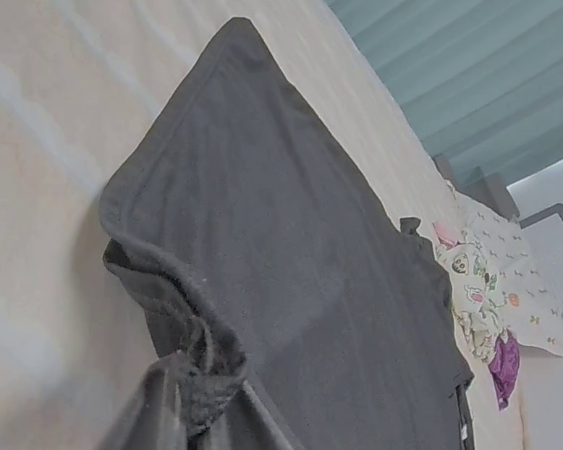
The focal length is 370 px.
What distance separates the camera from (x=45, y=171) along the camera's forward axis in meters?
0.134

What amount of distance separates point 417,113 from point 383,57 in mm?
337

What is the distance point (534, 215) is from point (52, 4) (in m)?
2.106

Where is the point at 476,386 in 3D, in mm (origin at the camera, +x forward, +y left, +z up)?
(715, -395, -322)

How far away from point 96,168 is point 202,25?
220 mm

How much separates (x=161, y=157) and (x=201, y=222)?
0.140 feet

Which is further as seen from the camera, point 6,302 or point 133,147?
point 133,147

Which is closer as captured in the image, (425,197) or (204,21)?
(204,21)

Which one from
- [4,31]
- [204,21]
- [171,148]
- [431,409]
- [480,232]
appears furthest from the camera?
[480,232]

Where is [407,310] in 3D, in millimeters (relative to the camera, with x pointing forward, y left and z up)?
(445, -149, -100)

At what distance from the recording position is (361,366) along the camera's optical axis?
0.928ft

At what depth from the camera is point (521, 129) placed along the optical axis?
178.3 centimetres

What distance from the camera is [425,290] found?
55.3 cm

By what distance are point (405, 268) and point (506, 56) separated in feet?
5.184

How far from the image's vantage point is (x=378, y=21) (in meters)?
1.532

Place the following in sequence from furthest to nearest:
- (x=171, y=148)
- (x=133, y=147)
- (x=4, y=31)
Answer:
1. (x=171, y=148)
2. (x=133, y=147)
3. (x=4, y=31)

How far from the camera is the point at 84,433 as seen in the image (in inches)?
4.57

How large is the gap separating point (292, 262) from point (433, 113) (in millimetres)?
1797

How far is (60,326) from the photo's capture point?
12.0 cm

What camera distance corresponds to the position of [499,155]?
6.273ft

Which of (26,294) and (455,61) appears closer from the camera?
(26,294)

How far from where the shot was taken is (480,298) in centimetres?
72.4

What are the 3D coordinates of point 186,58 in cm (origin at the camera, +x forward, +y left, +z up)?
(26.6, 7.0, 12.8)
